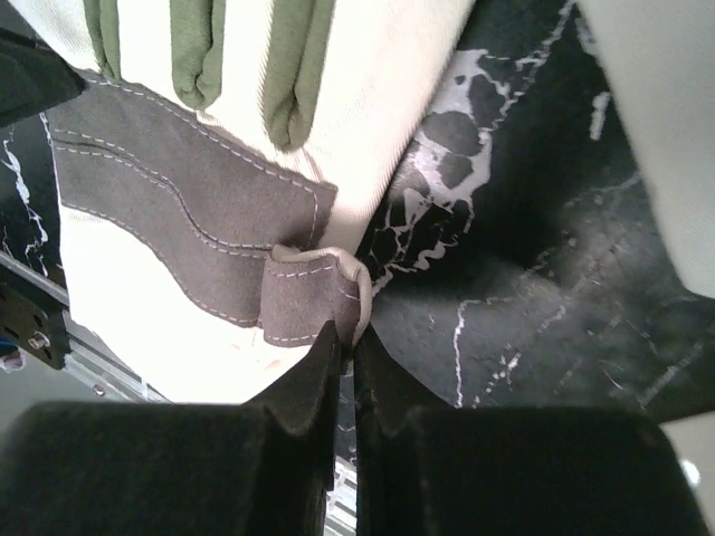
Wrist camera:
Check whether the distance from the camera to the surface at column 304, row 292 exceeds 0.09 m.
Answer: yep
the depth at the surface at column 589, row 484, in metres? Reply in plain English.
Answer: The surface at column 589, row 484 lies at roughly 0.030 m from the camera.
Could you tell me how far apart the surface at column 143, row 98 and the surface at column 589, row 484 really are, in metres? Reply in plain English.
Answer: The actual distance between the surface at column 143, row 98 and the surface at column 589, row 484 is close to 0.163 m.
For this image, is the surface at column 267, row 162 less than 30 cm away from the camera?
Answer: yep
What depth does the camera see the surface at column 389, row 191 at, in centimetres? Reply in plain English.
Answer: From the lens, the surface at column 389, row 191 is about 13.7 cm away.
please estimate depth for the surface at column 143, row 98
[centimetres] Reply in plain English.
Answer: The camera sees the surface at column 143, row 98 at a depth of 14.6 cm.
